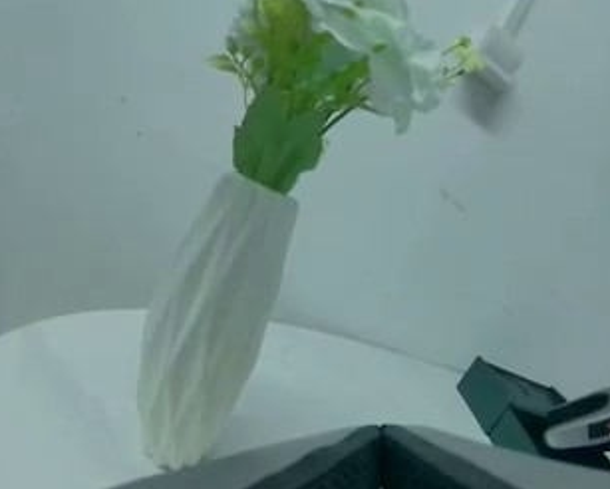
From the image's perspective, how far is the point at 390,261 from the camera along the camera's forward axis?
1.707 ft

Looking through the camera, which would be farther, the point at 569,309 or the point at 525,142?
the point at 569,309

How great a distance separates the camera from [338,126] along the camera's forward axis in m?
0.474

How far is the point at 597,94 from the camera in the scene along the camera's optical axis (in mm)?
446

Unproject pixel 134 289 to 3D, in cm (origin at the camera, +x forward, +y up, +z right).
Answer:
(51.6, -7.2, -30.5)

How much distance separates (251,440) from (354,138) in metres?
0.441

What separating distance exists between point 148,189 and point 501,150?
624 millimetres

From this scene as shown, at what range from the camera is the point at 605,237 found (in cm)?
51.6

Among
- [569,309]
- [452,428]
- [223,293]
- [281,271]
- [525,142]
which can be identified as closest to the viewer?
[223,293]

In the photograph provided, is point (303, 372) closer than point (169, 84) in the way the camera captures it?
Yes

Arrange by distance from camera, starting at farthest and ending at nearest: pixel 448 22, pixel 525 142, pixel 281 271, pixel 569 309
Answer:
pixel 569 309 > pixel 525 142 > pixel 448 22 > pixel 281 271

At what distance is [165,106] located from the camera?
46.4 centimetres

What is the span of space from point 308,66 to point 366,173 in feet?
1.263

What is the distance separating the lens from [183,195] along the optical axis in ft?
1.612

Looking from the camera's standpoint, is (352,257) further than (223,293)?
Yes

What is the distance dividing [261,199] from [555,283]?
28.25 inches

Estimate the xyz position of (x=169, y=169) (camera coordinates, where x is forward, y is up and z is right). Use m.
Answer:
(0.484, 0.121, -0.219)

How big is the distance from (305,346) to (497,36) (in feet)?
2.002

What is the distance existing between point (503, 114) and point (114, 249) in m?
0.737

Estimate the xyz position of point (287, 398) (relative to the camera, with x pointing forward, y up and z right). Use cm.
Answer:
(31.6, -17.2, -2.5)

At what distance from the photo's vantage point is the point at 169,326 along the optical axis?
6.03 inches

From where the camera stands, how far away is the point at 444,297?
53.8 cm

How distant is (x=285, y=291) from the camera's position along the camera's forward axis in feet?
1.723
